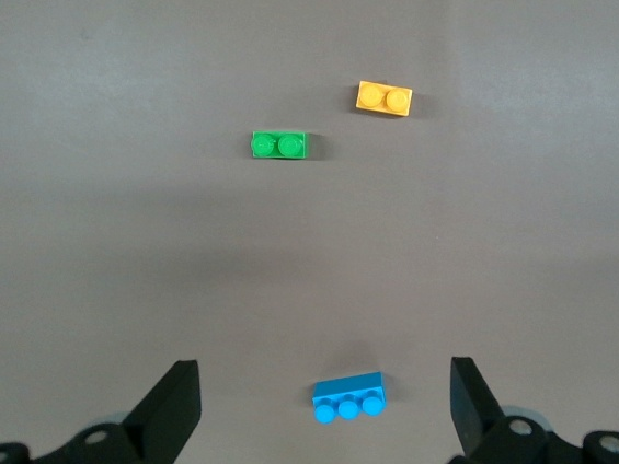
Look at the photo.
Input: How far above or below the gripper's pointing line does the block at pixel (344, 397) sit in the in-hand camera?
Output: Down: 22.4 centimeters.
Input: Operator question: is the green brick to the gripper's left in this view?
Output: Yep.
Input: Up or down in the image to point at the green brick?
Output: Up.
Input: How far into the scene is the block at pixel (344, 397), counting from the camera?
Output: 55.6 centimeters.
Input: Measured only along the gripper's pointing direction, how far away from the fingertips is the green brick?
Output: 34.2 centimeters.
